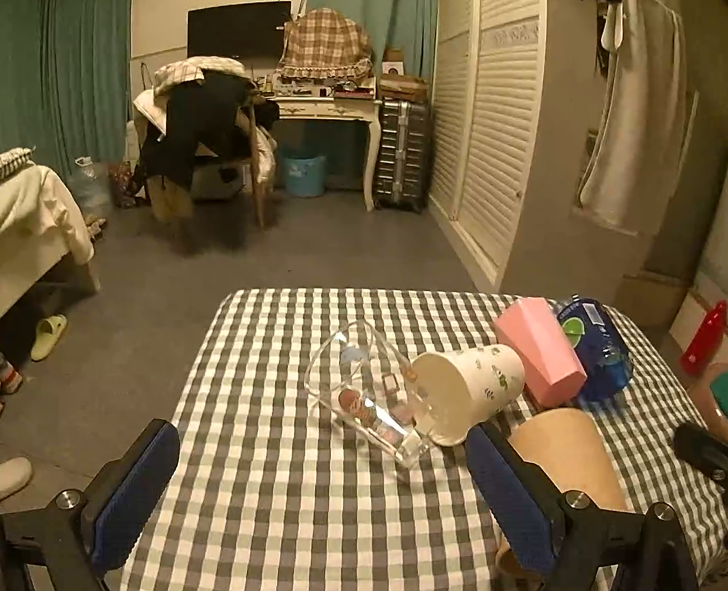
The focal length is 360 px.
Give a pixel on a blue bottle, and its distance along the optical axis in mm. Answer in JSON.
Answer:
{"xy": [597, 349], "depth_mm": 288}

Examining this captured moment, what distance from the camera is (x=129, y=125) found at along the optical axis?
81.27 inches

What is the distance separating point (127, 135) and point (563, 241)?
288.0cm

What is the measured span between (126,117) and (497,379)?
319.0 cm

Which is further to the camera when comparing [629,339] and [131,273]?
[131,273]

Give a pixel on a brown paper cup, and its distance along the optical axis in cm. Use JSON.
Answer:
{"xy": [569, 460], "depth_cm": 17.2}

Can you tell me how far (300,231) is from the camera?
1887 mm

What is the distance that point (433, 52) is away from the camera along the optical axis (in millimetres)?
2057

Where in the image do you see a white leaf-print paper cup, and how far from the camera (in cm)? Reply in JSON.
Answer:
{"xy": [469, 390], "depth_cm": 22.6}

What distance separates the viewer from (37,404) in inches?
28.11

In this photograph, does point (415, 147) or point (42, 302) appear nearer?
point (42, 302)

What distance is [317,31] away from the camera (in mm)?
1897

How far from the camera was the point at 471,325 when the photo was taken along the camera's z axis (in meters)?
0.395

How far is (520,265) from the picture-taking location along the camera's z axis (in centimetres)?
121.6

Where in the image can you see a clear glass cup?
(365, 397)

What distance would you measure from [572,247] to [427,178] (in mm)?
1423

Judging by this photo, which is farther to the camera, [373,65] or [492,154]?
[373,65]

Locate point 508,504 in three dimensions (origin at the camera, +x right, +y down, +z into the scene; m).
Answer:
(0.039, 0.053, 0.077)

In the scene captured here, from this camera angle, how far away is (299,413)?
0.271 meters

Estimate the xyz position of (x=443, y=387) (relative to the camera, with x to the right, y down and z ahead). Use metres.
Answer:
(0.057, 0.064, 0.243)

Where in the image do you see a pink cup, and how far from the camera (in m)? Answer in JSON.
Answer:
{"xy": [539, 349], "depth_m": 0.295}

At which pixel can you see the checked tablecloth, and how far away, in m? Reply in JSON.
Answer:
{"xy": [311, 553], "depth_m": 0.175}

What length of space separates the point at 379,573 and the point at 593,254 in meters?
1.390
